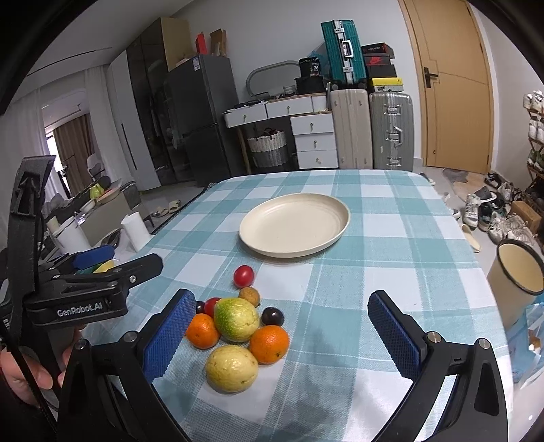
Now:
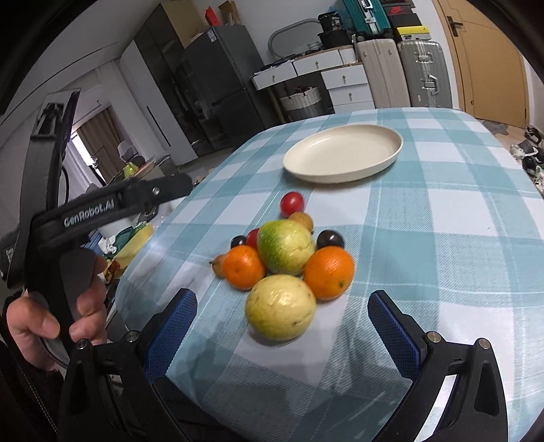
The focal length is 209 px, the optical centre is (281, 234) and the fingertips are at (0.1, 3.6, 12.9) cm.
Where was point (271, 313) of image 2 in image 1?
[225, 374]
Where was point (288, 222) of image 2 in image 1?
[239, 301]
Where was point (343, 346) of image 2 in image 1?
[280, 397]
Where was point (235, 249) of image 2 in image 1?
[196, 316]
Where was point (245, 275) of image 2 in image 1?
[204, 339]
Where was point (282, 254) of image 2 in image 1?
[233, 328]
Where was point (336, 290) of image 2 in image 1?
[274, 358]
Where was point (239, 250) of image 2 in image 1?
[199, 318]
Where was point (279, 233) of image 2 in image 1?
[231, 311]
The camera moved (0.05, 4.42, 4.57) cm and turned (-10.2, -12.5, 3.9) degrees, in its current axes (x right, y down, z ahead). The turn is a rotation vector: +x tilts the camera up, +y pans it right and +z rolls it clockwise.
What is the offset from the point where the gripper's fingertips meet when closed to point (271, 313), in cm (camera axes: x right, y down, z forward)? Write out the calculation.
Match in image 1: (225, 374)
Lens distortion: too large to triangulate
Depth ≈ 12.2 cm
Right of the camera ≈ -0.7 cm
Down from the camera ≈ 4.8 cm
Offset = (right, down, depth) - fingertips = (-0.7, 4.8, 12.2) - (0.1, 3.6, 12.9) = (-0.8, 1.2, -0.7) cm
Would closing now pinch that exact spot? yes
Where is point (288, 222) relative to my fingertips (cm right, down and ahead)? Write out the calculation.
Match in image 1: (239, 301)
Lens distortion: too large to triangulate
Depth ≈ 17.3 cm
Right of the camera = (x - centre x) × depth / focal length = (288 - 281) × 17.3 / 209 = 0.6 cm
Down from the camera = (y - centre y) × depth / focal length = (222 - 234) × 17.3 / 209 = -1.0 cm
Offset = (right, down, depth) - fingertips = (0.6, -1.0, 17.3) - (0.1, 3.6, 12.9) = (0.5, -4.6, 4.4) cm
Would closing now pinch that exact spot? no
